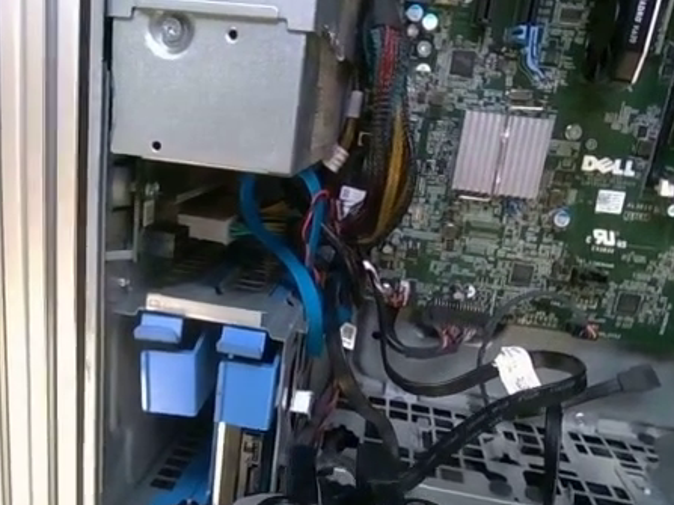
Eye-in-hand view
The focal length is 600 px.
quick check: the motherboard seen at (584, 139) or the spot at (386, 379) closer to cam?
motherboard seen at (584, 139)
Find the distance between the spot at (130, 98) and the camera. Use cm.
19.0
how far the motherboard seen at (584, 139) from the spot at (472, 163)
Use cm.
5.7
Please compare the spot at (229, 339) and the spot at (533, 241) and say which is nearer to the camera.
spot at (229, 339)
Does the spot at (260, 47) appear closer to the camera than the spot at (472, 163) in this picture? Return a boolean.
true
